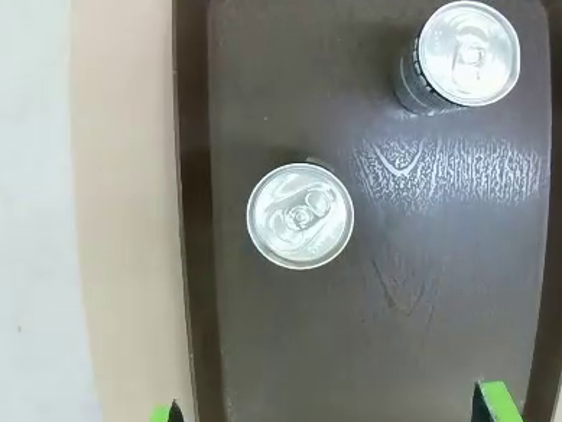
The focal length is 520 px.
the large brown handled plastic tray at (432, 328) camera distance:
380 millimeters
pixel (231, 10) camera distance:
354 millimeters
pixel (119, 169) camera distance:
379 millimeters
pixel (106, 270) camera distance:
394 millimeters
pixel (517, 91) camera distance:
348 millimeters
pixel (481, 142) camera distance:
355 millimeters
